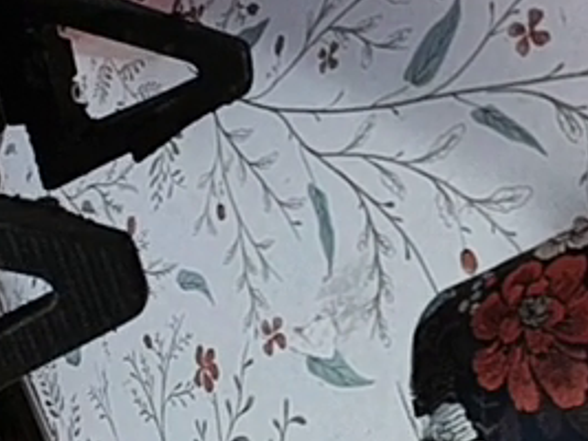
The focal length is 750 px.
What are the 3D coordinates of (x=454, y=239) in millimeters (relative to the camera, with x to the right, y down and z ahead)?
(47, 5, 216)

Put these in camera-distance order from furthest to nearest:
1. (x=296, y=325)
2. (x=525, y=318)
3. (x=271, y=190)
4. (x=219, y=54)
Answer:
1. (x=271, y=190)
2. (x=296, y=325)
3. (x=219, y=54)
4. (x=525, y=318)

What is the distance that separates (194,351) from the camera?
314 mm

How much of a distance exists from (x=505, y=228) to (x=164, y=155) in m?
0.20

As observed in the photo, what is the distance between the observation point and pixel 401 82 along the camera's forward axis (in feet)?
0.80

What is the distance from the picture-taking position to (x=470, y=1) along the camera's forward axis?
22.4 centimetres

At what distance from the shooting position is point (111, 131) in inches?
8.45

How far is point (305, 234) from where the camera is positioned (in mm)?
268

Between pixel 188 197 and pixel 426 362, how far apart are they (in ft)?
0.67

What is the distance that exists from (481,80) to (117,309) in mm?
140

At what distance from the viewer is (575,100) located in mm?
190

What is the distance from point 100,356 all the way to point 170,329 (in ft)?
0.24

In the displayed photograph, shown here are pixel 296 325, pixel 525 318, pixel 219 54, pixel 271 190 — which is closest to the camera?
pixel 525 318

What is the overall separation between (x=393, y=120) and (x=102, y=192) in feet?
0.70

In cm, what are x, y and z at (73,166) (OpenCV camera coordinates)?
(-6.7, -1.6, 22.0)

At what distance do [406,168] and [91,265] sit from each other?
0.454 feet

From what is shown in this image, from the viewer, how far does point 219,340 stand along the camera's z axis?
301 mm

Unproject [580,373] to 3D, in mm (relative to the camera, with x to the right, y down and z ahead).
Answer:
(48, 26, 119)

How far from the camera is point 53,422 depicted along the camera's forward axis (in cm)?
42.5

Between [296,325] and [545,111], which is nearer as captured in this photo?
[545,111]

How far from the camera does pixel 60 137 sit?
21.6 centimetres

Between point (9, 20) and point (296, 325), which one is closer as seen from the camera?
point (9, 20)

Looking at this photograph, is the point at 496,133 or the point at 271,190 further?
the point at 271,190
